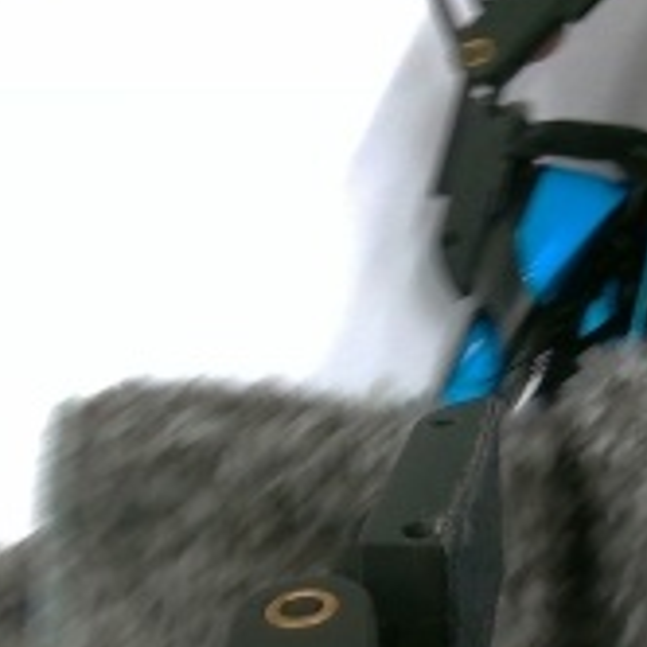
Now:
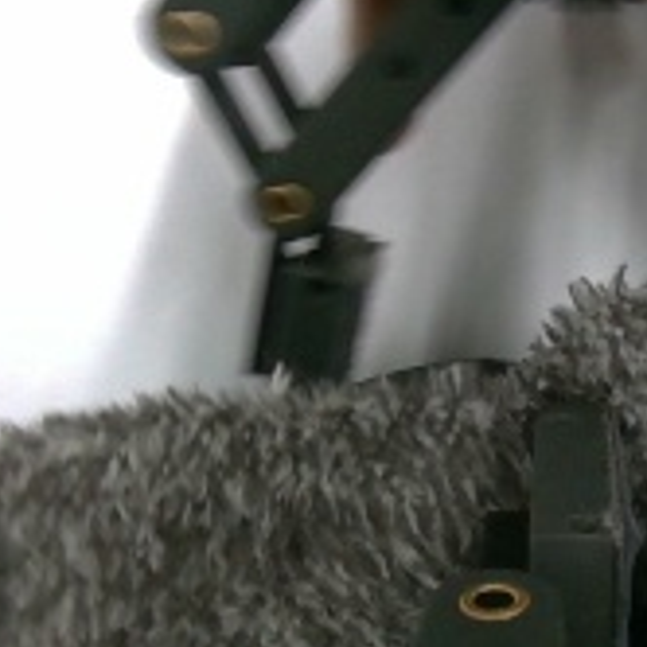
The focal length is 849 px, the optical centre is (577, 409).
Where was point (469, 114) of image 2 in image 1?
[607, 77]
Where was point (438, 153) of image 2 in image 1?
[581, 98]
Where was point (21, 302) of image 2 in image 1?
[277, 149]
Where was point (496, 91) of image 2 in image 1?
[629, 66]
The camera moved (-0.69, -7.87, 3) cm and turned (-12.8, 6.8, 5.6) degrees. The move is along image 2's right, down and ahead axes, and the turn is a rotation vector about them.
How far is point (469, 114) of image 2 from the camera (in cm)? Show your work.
In image 1: (607, 77)
Lens distortion: small
With the camera's turn undone = (607, 77) rotated by (12.8, -6.8, -5.6) degrees = (456, -166)
Parallax in y = -166 - 114 = -280 px
Pixels from centre = -166 - 409 = -575 px
Depth = (focal length × move down - pixels from centre × move ahead) / parallax = (849 × (-7.87) - (-575) × 3) / (-280) = (-6681.63 - (-1725)) / (-280) = -4956.63 / (-280) = 17.7 cm
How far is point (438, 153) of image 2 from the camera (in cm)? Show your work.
In image 1: (581, 98)
Lens distortion: small
With the camera's turn undone = (581, 98) rotated by (12.8, -6.8, -5.6) degrees = (429, -138)
Parallax in y = -138 - 153 = -291 px
Pixels from centre = -138 - 409 = -547 px
Depth = (focal length × move down - pixels from centre × move ahead) / parallax = (849 × (-7.87) - (-547) × 3) / (-291) = (-6681.63 - (-1641)) / (-291) = -5040.63 / (-291) = 17.3 cm
